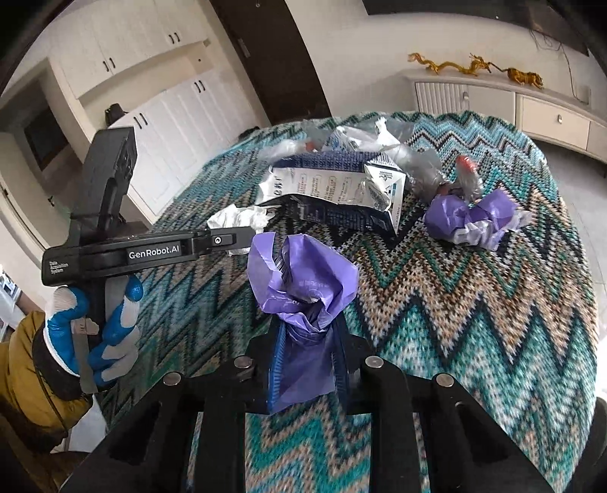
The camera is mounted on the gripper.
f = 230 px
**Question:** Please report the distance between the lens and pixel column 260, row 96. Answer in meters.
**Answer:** 2.133 meters.

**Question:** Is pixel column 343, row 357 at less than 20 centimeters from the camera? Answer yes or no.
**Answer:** Yes.

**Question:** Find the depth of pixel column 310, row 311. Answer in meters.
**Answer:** 0.094 meters.

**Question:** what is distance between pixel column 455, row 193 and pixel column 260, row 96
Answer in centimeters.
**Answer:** 274.1 centimeters.

